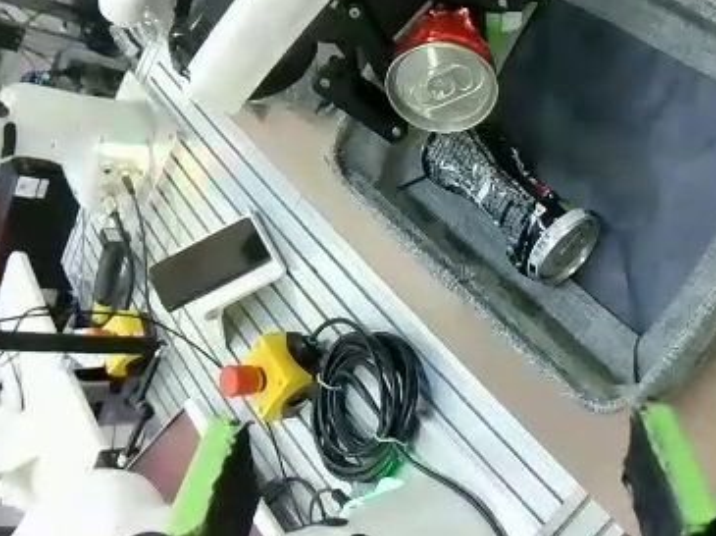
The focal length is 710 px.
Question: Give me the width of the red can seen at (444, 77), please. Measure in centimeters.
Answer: Just about 5.0 centimeters.

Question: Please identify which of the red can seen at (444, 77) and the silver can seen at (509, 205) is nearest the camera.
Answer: the red can

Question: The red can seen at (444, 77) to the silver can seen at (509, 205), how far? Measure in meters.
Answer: 0.143 meters

